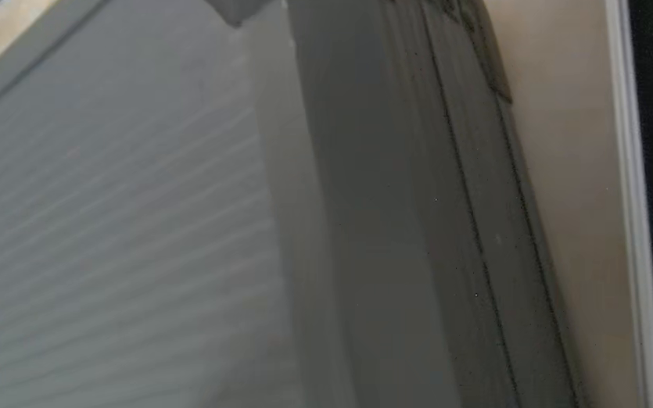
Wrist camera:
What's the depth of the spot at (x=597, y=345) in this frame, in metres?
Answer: ~0.144 m.
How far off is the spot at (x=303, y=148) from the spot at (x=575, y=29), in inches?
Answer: ~4.3 in.
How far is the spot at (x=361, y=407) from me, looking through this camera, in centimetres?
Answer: ~7.7 cm.
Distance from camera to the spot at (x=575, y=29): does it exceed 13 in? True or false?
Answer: False.
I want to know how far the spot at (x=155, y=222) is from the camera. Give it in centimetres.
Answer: ~11.0 cm.
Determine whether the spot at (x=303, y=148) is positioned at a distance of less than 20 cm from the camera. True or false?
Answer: True.
